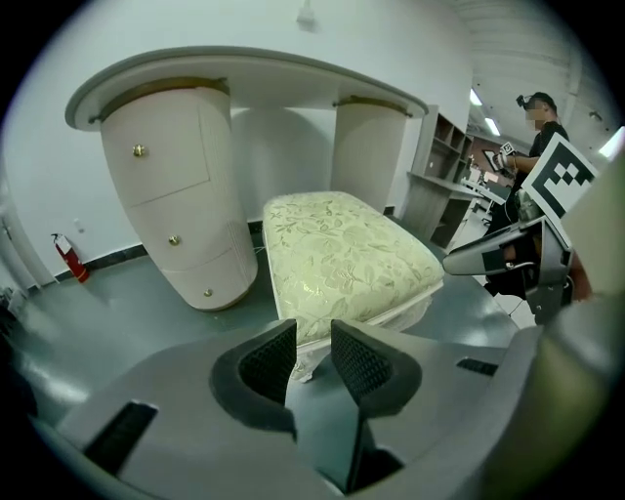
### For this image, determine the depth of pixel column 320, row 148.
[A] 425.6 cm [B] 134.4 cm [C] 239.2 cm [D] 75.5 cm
D

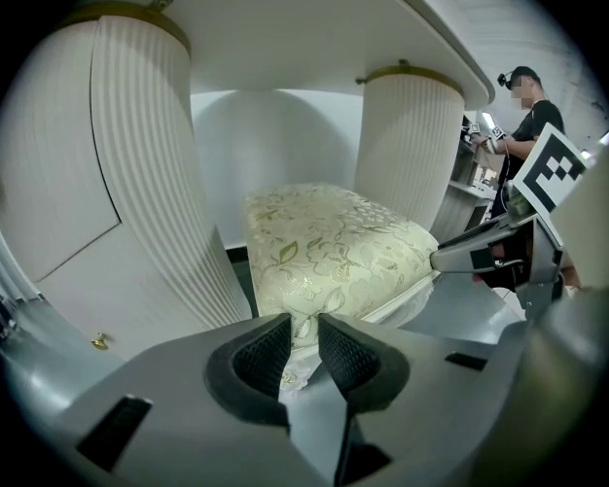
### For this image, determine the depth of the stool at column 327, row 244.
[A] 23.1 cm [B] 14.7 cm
B

